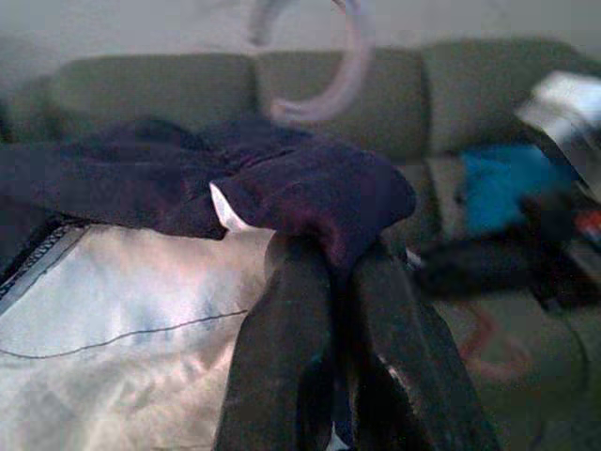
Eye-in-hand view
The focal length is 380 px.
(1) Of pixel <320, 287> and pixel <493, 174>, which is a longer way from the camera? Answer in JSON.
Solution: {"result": "pixel <493, 174>"}
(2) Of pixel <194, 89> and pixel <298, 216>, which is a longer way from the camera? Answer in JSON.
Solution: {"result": "pixel <194, 89>"}
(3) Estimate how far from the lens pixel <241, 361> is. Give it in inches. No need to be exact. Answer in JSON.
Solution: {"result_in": 2}
